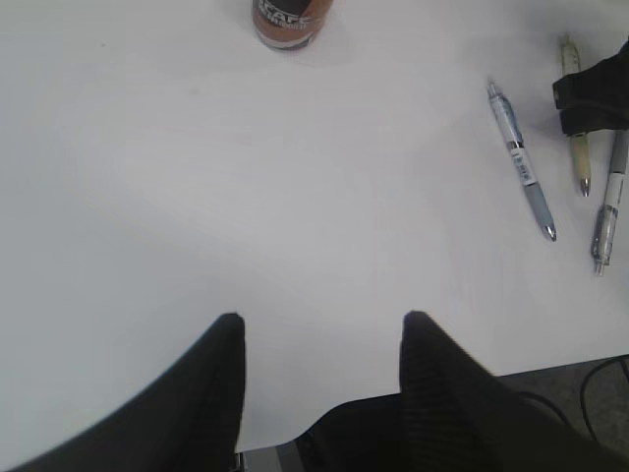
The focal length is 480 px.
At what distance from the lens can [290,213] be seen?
39.4 cm

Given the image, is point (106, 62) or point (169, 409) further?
point (106, 62)

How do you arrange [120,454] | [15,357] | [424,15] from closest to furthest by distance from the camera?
[120,454] < [15,357] < [424,15]

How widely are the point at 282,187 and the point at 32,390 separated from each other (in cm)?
23.8

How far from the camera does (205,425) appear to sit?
0.084 m

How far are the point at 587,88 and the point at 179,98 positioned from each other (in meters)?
0.306

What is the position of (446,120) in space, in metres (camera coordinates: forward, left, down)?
(0.420, -0.114, -0.086)

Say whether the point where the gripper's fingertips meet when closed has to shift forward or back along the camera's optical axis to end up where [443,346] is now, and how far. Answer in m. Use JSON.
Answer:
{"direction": "back", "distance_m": 0.022}

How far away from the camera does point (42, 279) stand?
0.360 metres

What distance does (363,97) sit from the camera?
1.338 ft

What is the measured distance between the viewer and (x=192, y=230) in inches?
14.97

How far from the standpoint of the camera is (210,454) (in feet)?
0.287

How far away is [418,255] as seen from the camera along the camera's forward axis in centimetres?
41.3

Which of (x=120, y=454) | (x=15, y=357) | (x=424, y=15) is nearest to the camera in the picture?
(x=120, y=454)

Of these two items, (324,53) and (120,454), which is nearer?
(120,454)

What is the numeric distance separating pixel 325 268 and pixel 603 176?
0.270 metres

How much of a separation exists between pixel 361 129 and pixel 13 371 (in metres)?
0.322

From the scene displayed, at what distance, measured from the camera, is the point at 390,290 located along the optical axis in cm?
40.8

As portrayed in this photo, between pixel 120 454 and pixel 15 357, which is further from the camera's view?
pixel 15 357

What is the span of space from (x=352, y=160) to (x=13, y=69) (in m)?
0.266

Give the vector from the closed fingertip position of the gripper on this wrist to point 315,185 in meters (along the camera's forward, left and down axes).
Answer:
(0.278, 0.002, -0.060)

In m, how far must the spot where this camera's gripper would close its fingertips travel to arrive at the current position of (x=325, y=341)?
0.284

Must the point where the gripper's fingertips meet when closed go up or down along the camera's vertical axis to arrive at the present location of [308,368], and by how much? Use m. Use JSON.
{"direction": "down", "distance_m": 0.089}

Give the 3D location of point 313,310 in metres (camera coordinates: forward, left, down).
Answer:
(0.395, 0.002, 0.074)

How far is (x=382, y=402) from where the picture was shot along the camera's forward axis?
0.436 m

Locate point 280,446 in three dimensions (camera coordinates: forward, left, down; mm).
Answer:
(428, 30, 200)

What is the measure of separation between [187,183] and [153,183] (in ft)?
0.082
